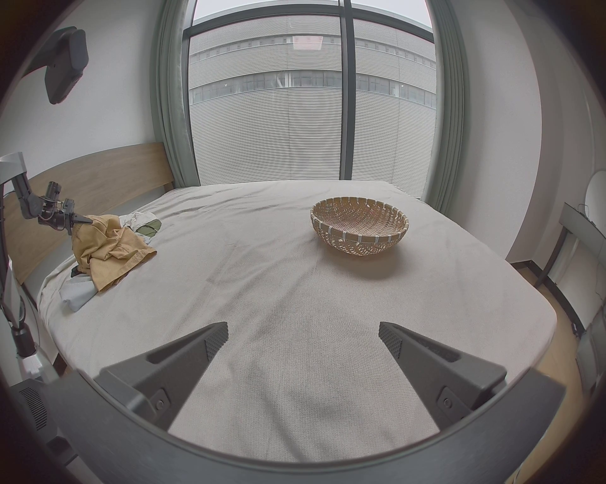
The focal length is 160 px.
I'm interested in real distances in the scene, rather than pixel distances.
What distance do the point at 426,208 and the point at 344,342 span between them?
2.852ft

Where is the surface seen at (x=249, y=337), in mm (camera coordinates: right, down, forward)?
(-82, 147, 227)

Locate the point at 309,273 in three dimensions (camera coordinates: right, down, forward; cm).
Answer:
(1.5, 6.7, 34.8)

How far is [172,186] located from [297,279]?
1.68 metres

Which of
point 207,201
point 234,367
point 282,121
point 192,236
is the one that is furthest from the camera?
point 282,121

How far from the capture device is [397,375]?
161mm

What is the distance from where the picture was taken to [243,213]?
0.66 metres

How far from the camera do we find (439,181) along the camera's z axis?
1.17m

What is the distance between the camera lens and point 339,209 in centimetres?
55.6

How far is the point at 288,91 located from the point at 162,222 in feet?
4.49

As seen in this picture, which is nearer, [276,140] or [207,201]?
[207,201]

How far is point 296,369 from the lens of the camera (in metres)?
0.18

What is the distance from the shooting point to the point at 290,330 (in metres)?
0.24

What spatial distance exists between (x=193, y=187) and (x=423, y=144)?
2124 mm

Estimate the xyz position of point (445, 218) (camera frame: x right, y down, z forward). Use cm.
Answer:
(69.0, -11.7, 62.6)

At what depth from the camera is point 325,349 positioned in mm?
207

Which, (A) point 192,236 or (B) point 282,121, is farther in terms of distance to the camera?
(B) point 282,121

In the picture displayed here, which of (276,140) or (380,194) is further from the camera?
(276,140)

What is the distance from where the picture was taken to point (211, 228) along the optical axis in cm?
55.5

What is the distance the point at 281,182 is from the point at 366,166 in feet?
2.50

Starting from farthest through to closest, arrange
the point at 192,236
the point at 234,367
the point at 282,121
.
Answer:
1. the point at 282,121
2. the point at 192,236
3. the point at 234,367

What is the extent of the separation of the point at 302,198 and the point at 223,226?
1.375 feet

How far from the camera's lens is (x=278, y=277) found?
34.2 centimetres
